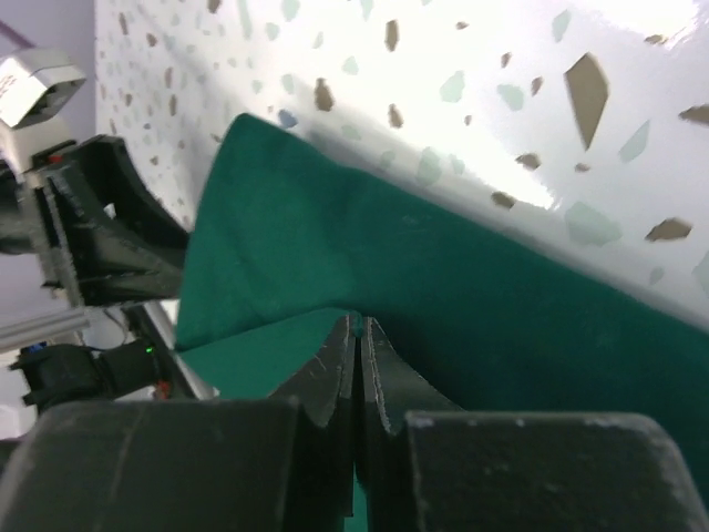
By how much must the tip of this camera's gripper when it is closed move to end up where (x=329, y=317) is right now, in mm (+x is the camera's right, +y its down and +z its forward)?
(-13, 1, 33)

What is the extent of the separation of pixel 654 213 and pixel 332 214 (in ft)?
0.409

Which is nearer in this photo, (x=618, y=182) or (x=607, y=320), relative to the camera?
(x=607, y=320)

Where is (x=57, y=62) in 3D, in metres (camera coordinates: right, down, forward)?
(-0.181, -0.124, 0.254)

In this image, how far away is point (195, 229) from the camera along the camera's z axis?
0.820 ft

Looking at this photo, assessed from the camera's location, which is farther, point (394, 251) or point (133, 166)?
point (133, 166)

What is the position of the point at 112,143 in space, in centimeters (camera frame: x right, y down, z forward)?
(-18.2, -9.4, 31.2)

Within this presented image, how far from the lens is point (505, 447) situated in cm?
3.2

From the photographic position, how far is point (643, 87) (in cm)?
14.7

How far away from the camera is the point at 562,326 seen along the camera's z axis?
0.141 m

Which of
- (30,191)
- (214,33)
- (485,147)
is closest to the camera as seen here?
(485,147)

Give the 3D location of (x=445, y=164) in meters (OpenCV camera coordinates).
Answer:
(0.040, -0.052, 0.209)

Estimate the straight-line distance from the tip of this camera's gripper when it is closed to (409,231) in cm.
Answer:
4.9

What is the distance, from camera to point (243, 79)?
0.304 m

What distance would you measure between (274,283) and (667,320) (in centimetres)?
15.9

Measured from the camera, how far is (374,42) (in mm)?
219

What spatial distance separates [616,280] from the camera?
0.169 m

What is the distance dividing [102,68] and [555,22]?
0.502 meters

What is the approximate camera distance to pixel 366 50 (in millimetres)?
224

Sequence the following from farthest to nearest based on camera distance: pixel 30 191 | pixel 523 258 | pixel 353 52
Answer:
pixel 30 191 → pixel 353 52 → pixel 523 258

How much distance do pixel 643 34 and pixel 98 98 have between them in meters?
0.565

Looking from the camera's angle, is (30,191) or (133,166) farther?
(133,166)

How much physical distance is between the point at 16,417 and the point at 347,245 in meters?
0.469

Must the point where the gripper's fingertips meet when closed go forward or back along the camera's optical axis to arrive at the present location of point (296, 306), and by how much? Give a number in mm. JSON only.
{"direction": "forward", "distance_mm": 52}

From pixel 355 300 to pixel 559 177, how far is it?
0.096 meters

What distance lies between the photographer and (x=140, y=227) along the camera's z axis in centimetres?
33.7

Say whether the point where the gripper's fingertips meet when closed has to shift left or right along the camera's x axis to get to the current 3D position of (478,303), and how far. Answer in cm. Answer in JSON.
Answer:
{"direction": "right", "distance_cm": 4.2}
